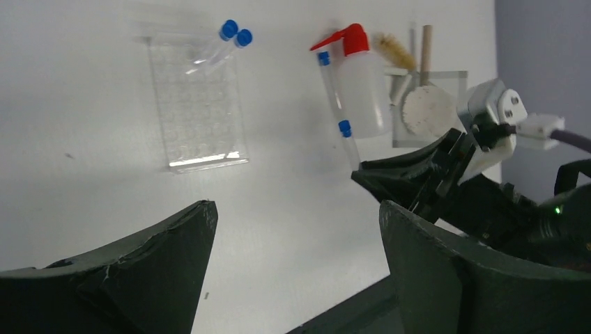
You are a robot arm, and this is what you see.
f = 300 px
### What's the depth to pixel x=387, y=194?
Approximately 33.1 centimeters

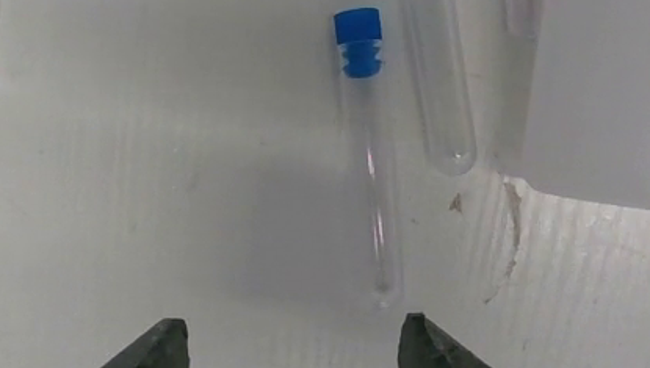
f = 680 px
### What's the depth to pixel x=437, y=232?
Approximately 19.7 centimeters

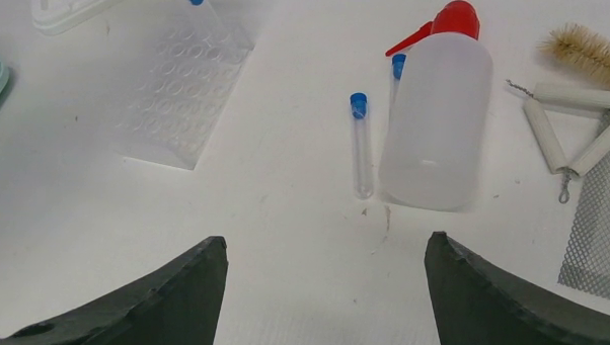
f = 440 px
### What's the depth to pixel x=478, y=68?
Approximately 26.6 centimeters

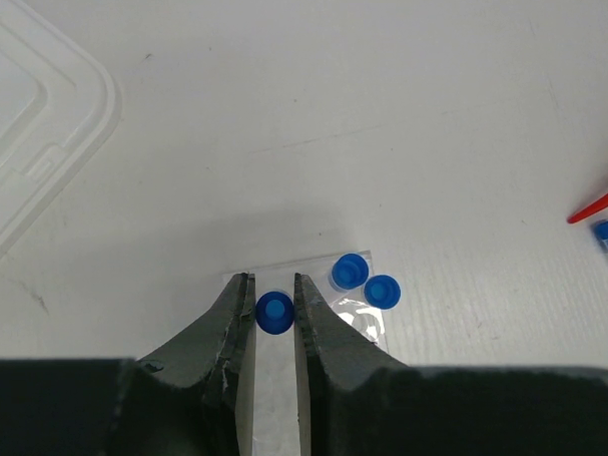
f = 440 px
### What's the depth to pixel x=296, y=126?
Approximately 26.6 centimeters

